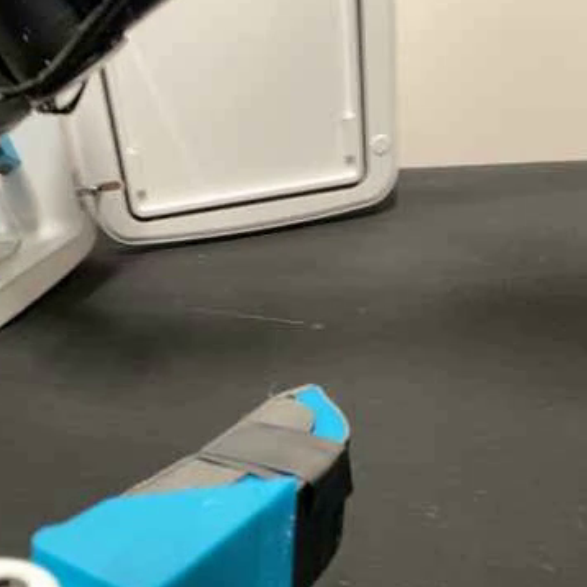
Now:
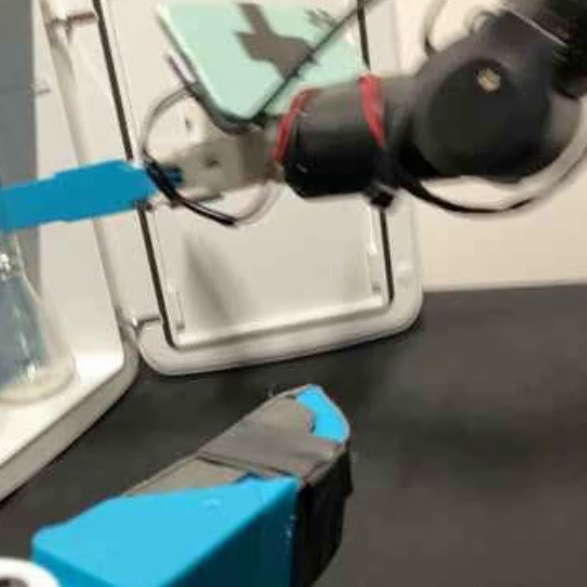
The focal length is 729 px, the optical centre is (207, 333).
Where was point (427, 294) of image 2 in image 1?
[402, 170]
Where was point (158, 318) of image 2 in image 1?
[118, 184]
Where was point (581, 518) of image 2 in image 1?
[545, 384]
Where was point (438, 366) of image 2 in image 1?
[409, 241]
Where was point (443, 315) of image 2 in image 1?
[418, 193]
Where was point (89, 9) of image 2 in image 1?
out of view
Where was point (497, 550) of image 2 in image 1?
[458, 412]
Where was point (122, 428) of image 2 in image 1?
[77, 298]
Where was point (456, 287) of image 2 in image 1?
[432, 166]
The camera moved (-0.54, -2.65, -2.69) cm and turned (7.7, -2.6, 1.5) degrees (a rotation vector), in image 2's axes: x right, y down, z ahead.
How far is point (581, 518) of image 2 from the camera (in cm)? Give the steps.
Same point in image 1: (545, 384)
Lens distortion: too large to triangulate
Depth ≈ 38.9 cm
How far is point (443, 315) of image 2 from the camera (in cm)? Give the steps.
Same point in image 1: (418, 193)
Lens distortion: small
Without the rotation = (418, 193) rotated by (-7.7, 2.6, -1.5) degrees = (448, 286)
Parallax in y = 286 - 315 = -29 px
Pixels from centre = 286 - 333 = -47 px
Depth = (focal length × move down - pixels from centre × move ahead) / parallax = (729 × (-2.65) - (-47) × (-2.69)) / (-29) = (-1931.85 - 126.43) / (-29) = -2058.28 / (-29) = 71.0 cm
